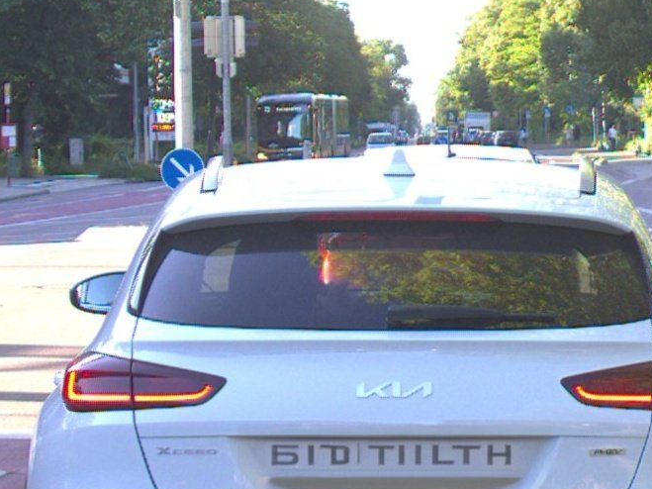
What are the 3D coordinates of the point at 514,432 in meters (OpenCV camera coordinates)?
(0.42, 0.41, 7.56)

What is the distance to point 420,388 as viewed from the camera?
297 inches

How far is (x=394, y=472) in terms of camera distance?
7.55m

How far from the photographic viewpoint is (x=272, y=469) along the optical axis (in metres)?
7.61

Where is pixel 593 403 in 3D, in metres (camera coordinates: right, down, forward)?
(0.60, 0.35, 7.59)

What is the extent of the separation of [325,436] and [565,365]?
57cm

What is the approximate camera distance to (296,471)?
24.7ft

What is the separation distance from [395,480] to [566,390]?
1.42 ft

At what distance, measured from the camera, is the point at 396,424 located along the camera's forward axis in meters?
7.57

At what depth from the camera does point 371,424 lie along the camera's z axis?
7.57m

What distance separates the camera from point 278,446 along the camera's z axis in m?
7.55

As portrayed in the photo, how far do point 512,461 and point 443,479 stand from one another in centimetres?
16

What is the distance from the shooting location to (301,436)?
7.57 metres

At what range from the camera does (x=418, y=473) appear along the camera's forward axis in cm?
754

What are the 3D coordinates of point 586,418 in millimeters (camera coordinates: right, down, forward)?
(582, 387, 7577)
